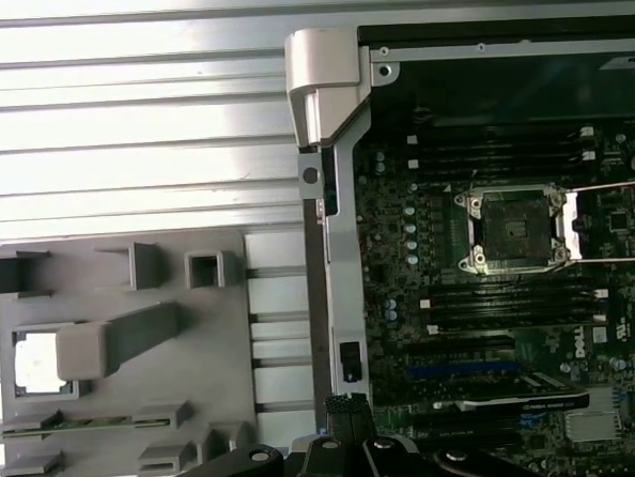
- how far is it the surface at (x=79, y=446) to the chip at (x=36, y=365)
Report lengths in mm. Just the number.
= 81
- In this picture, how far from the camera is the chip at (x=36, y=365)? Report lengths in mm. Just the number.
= 354
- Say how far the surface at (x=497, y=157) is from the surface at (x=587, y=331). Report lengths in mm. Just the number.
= 168
